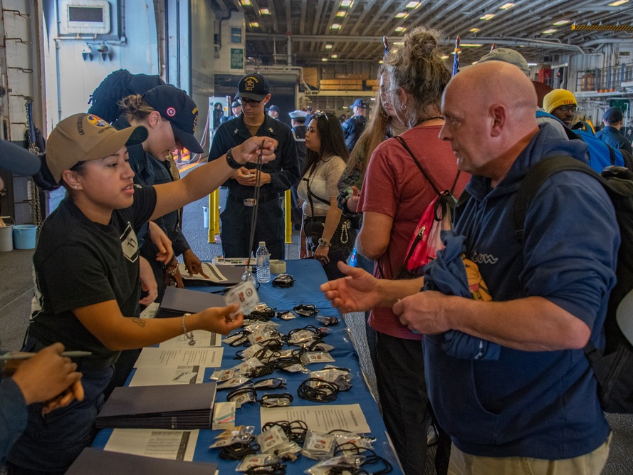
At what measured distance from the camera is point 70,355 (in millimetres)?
1194

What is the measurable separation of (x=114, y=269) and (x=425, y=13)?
1727 centimetres

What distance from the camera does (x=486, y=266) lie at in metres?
1.21

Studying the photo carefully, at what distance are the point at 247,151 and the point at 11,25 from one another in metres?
6.34

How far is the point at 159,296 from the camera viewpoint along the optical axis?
2758 mm

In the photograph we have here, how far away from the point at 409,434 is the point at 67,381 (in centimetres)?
127

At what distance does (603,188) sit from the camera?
43.0 inches

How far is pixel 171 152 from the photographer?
9.66 ft

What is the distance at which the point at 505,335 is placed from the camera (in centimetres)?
108

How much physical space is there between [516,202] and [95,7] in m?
10.1

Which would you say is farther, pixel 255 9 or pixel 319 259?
pixel 255 9

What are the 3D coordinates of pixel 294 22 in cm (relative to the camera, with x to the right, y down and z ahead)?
(-80, -772, 1905)

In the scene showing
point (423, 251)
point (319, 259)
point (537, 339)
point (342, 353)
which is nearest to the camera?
point (537, 339)

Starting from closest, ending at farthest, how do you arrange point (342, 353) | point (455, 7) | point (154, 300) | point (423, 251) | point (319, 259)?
point (423, 251), point (342, 353), point (154, 300), point (319, 259), point (455, 7)

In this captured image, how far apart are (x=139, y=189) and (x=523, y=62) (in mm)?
1884

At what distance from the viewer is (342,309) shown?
1.58m

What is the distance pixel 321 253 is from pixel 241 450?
253 centimetres

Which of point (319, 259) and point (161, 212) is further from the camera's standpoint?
point (319, 259)

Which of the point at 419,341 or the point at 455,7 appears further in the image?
the point at 455,7

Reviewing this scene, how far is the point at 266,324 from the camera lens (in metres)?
2.26

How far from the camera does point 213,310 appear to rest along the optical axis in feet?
4.98

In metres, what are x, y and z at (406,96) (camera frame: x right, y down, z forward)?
(0.32, -0.51, 1.91)

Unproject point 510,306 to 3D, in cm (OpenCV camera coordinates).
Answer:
(39, 14, 108)
